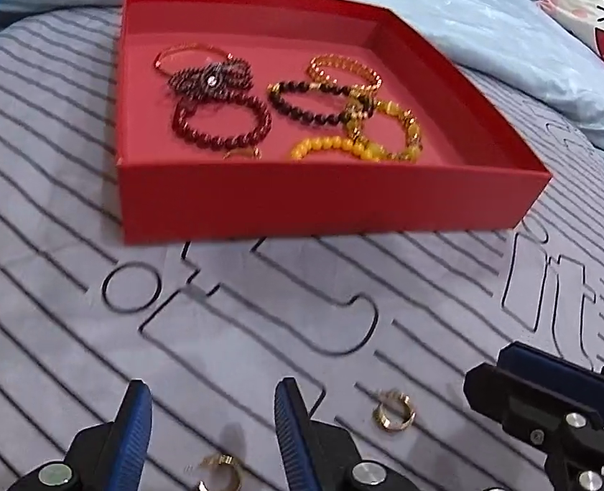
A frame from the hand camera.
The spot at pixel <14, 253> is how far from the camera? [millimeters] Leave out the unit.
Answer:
169
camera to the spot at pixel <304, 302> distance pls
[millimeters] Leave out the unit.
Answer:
196
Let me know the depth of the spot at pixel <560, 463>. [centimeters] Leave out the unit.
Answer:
9.7
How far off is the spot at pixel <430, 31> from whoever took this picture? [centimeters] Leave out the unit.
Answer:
41.3
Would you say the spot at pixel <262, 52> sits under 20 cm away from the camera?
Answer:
no
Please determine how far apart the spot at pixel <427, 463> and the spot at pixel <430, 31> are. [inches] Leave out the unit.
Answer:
16.0
